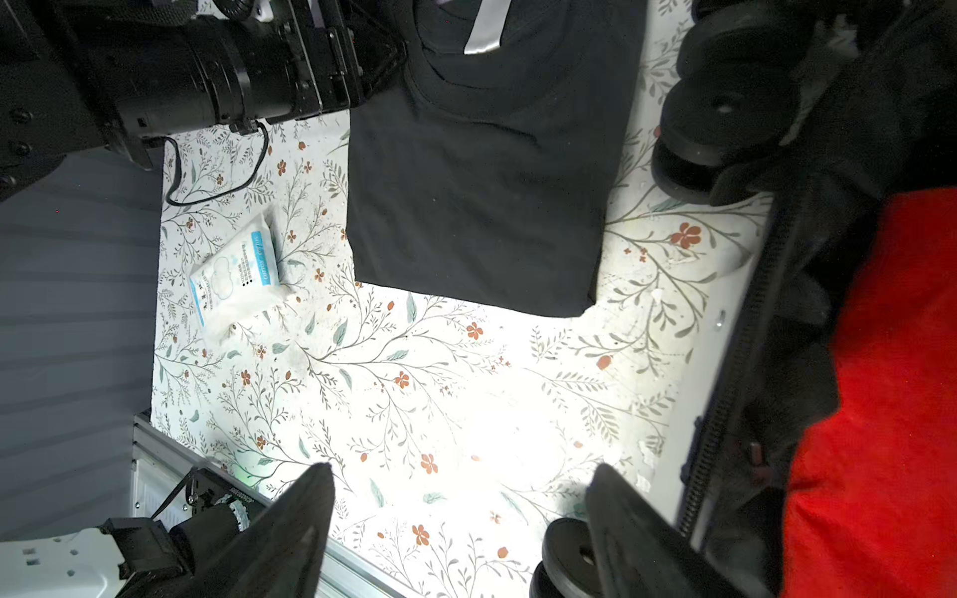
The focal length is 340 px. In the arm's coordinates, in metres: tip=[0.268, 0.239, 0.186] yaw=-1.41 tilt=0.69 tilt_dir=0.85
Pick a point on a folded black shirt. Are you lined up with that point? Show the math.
Folded black shirt: pixel (481, 207)
Spot straight below the gripper: (567, 373)
Error right in the picture ~ -0.058 m
Error up in the picture ~ 0.119 m
Picture right, in the arm's axes = (cos(yaw), sin(yaw)) = (cos(-1.41), sin(-1.41)) = (0.160, -0.987)
Picture up, in the arm's axes = (-sin(yaw), cos(yaw)) = (0.987, 0.160)
Move = error right * picture right + error up * picture up = -0.058 * (0.160, -0.987) + 0.119 * (0.987, 0.160) = (0.108, 0.076) m
New position = tip + move = (0.268, 0.239) + (0.108, 0.076) = (0.376, 0.315) m
Length of the move = sqrt(0.108**2 + 0.076**2) = 0.132 m
Lined up (within 0.02 m)? 0.132 >= 0.02, so no
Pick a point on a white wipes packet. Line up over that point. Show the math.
White wipes packet: pixel (236, 269)
Spot straight below the gripper: (567, 373)
Error right in the picture ~ -0.356 m
Error up in the picture ~ 0.089 m
Picture right, in the arm's axes = (cos(yaw), sin(yaw)) = (cos(-1.41), sin(-1.41)) = (0.160, -0.987)
Picture up, in the arm's axes = (-sin(yaw), cos(yaw)) = (0.987, 0.160)
Move = error right * picture right + error up * picture up = -0.356 * (0.160, -0.987) + 0.089 * (0.987, 0.160) = (0.031, 0.366) m
New position = tip + move = (0.268, 0.239) + (0.031, 0.366) = (0.299, 0.605) m
Length of the move = sqrt(0.031**2 + 0.366**2) = 0.367 m
Lined up before the move (within 0.02 m)? 0.367 >= 0.02, so no
